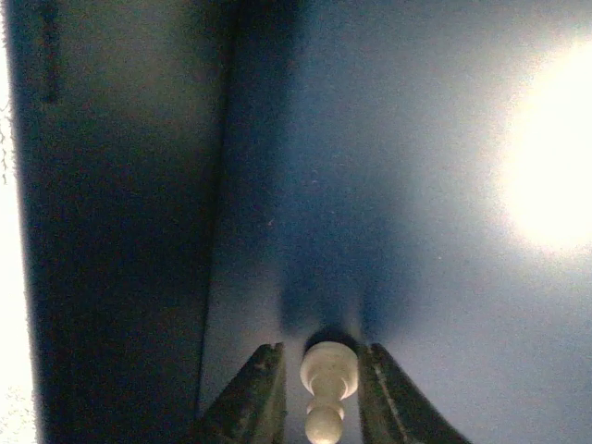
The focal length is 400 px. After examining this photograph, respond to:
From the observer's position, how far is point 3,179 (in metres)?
0.107

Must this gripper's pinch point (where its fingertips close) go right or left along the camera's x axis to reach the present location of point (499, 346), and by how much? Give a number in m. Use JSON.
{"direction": "right", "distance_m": 0.044}

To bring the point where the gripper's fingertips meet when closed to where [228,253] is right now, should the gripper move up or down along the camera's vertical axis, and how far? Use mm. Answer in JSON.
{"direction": "up", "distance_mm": 26}

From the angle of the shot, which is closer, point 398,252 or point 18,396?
point 398,252

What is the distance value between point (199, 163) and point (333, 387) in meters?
0.060

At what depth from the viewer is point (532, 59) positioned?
0.075 m

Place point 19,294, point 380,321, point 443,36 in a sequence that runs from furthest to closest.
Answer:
point 19,294
point 380,321
point 443,36

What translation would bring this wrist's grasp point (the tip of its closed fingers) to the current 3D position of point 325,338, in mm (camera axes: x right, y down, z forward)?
(2, -4, 9)

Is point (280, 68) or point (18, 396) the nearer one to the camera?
point (280, 68)

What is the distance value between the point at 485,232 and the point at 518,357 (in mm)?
34

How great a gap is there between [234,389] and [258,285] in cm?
3.5

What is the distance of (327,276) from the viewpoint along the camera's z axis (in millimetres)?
98

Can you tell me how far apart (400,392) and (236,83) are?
0.068m

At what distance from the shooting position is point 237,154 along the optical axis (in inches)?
3.55

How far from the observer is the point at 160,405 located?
89mm

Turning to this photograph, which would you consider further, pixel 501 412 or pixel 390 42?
pixel 501 412

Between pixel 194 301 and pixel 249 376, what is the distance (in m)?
0.028

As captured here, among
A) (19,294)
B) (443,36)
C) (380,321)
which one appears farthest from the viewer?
(19,294)

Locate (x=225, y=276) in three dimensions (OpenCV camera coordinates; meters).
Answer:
(-0.018, 0.014, 0.101)

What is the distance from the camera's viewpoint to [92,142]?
0.050 metres

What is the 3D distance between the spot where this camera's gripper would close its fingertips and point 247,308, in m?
0.024

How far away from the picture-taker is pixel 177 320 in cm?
8.8

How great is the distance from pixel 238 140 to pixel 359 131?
2.7 cm

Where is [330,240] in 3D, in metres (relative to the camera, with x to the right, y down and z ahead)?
(0.008, 0.004, 0.094)

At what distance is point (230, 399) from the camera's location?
2.60 inches

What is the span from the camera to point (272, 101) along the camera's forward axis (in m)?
0.086

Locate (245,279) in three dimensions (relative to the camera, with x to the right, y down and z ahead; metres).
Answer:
(-0.013, 0.014, 0.101)
